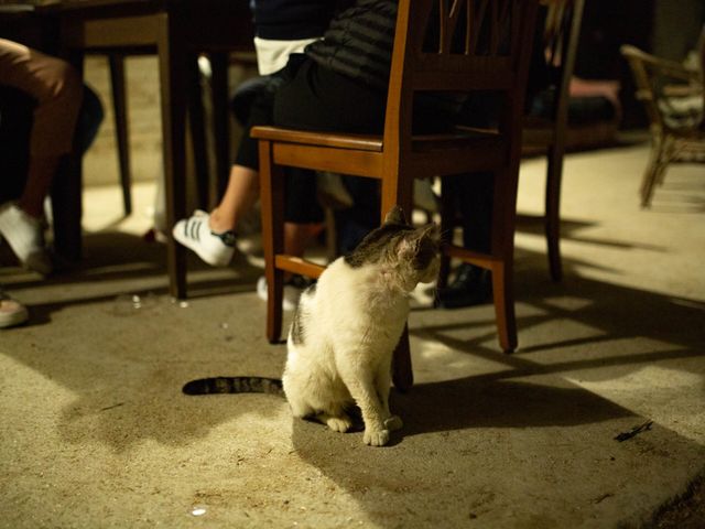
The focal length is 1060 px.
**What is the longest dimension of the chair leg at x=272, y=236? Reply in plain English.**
Judging from the image, the chair leg at x=272, y=236 is about 47 centimetres long.

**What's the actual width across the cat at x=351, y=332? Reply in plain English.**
Side to side, the width of the cat at x=351, y=332 is about 20 centimetres.

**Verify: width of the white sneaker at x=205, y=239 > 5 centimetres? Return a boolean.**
True

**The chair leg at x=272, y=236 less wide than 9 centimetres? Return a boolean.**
True

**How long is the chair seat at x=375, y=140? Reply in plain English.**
The true length of the chair seat at x=375, y=140, not its pixel size, is 53 centimetres.

